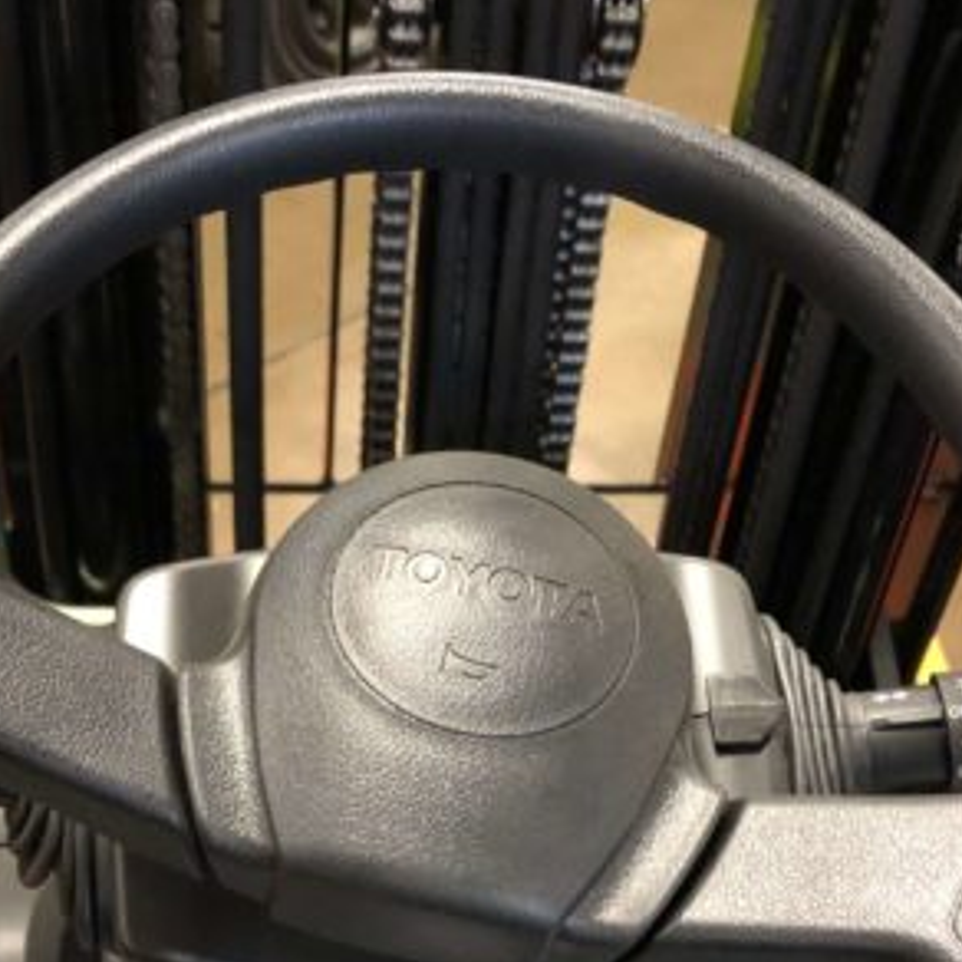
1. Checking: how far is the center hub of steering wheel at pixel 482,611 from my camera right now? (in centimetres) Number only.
62.4
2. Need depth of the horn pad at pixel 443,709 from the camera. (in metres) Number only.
0.612
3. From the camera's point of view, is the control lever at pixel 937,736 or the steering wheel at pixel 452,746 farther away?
control lever
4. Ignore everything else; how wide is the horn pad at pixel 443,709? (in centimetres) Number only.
10.4
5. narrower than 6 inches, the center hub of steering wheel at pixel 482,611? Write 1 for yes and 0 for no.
1
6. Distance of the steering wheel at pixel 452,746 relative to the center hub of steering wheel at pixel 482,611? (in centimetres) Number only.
3.5
